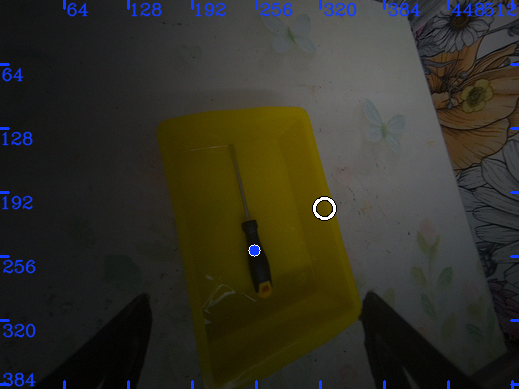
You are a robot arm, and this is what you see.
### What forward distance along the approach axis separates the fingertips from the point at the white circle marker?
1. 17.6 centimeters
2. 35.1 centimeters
1

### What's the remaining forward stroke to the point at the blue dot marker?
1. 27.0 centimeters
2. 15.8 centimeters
2

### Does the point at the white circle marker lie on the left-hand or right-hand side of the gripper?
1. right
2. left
1

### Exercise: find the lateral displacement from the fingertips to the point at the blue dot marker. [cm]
0.4 centimeters to the left

